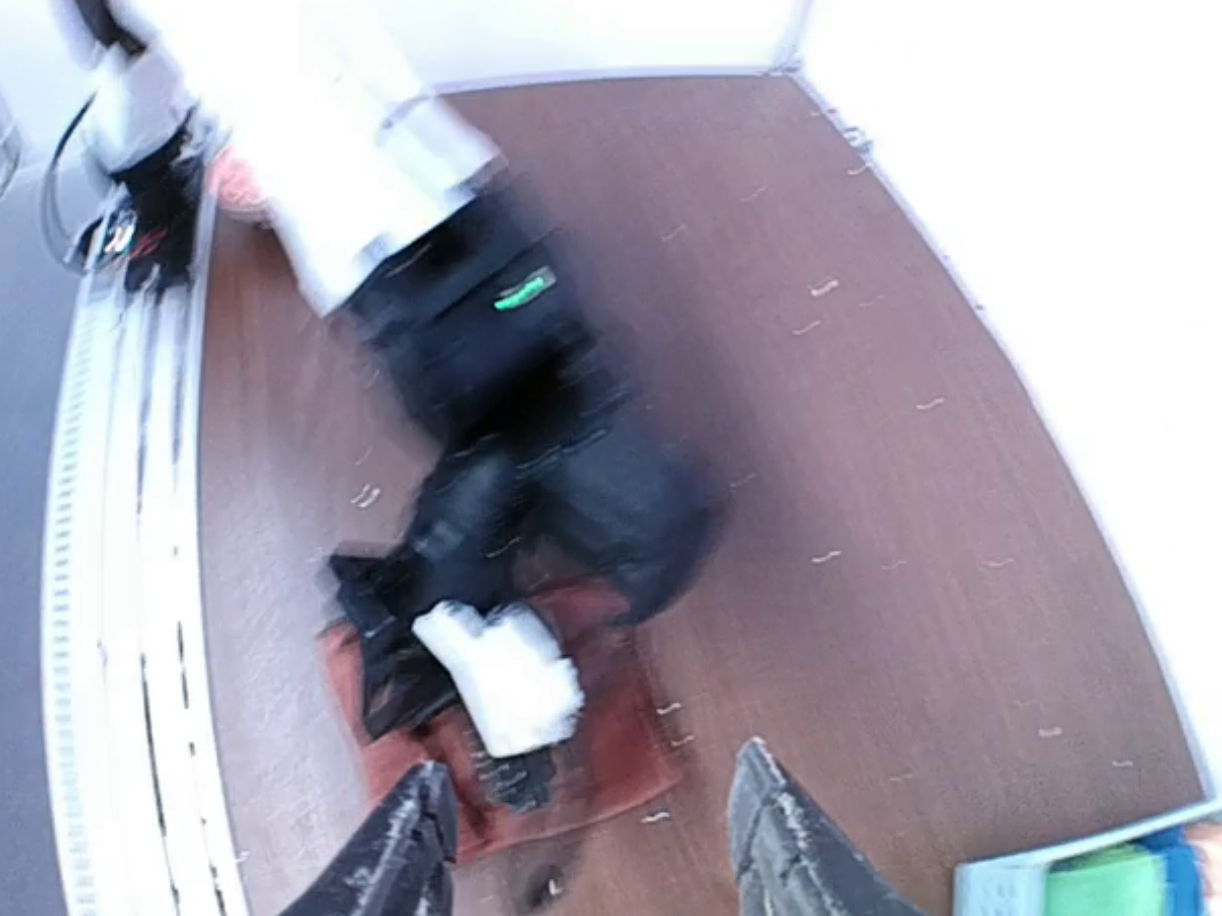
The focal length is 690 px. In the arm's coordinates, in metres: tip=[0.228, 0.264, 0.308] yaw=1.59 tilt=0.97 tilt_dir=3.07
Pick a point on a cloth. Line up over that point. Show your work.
Cloth: at (617, 767)
Where the gripper would land: (530, 806)
Gap right in the picture ~ 0.048 m
Gap up in the picture ~ 0.022 m
Picture right, in the arm's axes = (cos(yaw), sin(yaw)) = (cos(1.59), sin(1.59)) = (-0.019, 1.000)
Picture up, in the arm's axes = (-sin(yaw), cos(yaw)) = (-1.000, -0.019)
Move = gap right * picture right + gap up * picture up = 0.048 * (-0.019, 1.000) + 0.022 * (-1.000, -0.019) = (-0.023, 0.048) m
Goal = tip + move = (0.228, 0.264) + (-0.023, 0.048) = (0.205, 0.312) m
Distance to move = sqrt((-0.023)**2 + 0.048**2) = 0.053 m
Lined up before moving (within 0.02 m)? 0.053 >= 0.02, so no
